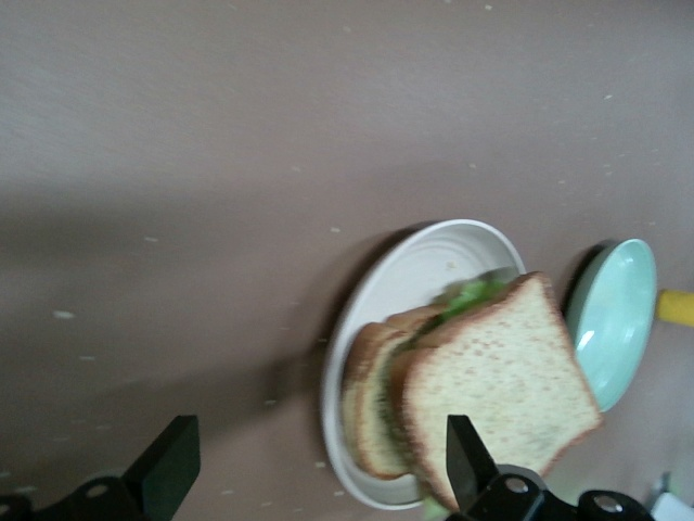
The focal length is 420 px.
Q1. Gripper aimed at the toasted slice at (x=502, y=368), within 4.6 cm? Answer yes or no.
A1. no

Q2. Gripper aimed at the plate at (x=451, y=252), within 5 cm? Answer yes or no.
A2. no

Q3. how far till the fingertips are even with the toasted slice at (x=502, y=368)
Reply in plain English.
A3. The approach-axis offset between the TCP and the toasted slice at (x=502, y=368) is 10.6 cm.

Q4. How much farther forward along the approach axis is the plate at (x=451, y=252) than the fingertips? Reply in plain English.
A4. The fingertips would draw level with the plate at (x=451, y=252) after a forward move of 14.1 cm.

